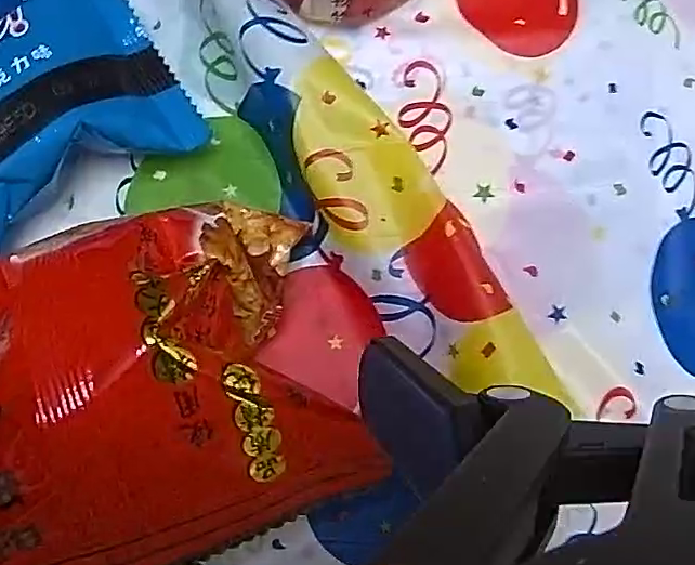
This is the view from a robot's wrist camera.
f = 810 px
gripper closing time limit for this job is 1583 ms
Which is farther out, the surface at (430,531) or the red packet located at (145,410)?
=> Farther: the red packet located at (145,410)
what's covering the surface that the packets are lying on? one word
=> tablecloth
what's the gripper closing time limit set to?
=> 1583 ms
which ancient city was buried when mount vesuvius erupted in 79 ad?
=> pompeii
distance from camera to the surface at (332,187)?
=> I'd say 208 mm.
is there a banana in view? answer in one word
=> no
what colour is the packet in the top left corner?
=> blue
